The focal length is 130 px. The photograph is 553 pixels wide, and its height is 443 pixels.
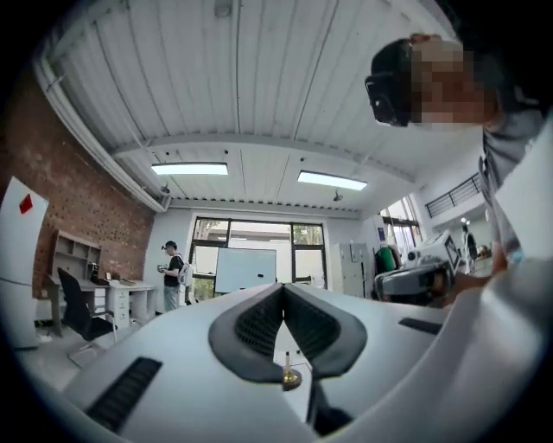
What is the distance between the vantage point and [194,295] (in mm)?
2716

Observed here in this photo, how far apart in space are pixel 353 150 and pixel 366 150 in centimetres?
23.0

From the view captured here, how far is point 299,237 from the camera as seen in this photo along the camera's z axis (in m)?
3.62

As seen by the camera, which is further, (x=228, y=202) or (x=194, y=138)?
(x=228, y=202)

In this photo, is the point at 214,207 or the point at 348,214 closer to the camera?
the point at 214,207

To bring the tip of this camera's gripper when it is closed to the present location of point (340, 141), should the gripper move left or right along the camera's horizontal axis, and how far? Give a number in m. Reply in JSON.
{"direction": "right", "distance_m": 0.876}

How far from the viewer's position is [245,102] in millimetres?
1124

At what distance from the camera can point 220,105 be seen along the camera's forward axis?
1.12 m

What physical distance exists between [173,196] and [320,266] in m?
4.39

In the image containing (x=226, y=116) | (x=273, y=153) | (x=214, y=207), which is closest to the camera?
(x=226, y=116)

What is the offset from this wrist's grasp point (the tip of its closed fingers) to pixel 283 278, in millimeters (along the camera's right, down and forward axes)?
(116, 1405, 3058)

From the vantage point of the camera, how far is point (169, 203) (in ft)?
9.39

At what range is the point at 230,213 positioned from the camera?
332.1cm

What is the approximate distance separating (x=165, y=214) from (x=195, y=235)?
1040mm

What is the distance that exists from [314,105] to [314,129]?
0.32m

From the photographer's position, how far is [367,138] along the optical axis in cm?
148.0

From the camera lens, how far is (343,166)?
204.4 centimetres

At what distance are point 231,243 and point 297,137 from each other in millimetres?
2799

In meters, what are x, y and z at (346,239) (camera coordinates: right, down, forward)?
(1.965, 0.536, 3.567)

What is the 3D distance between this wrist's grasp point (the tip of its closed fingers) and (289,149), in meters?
1.73

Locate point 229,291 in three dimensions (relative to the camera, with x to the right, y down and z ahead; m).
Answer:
(-0.950, 1.348, 2.244)

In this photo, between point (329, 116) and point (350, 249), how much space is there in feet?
9.12

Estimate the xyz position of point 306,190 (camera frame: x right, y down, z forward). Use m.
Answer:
(0.607, -0.671, 2.827)

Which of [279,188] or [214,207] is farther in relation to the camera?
[214,207]

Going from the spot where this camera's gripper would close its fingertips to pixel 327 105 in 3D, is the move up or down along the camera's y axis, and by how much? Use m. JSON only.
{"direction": "up", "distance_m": 1.361}

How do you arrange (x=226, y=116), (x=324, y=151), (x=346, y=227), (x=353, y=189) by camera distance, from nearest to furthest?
(x=226, y=116)
(x=324, y=151)
(x=353, y=189)
(x=346, y=227)

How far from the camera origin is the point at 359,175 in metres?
2.22
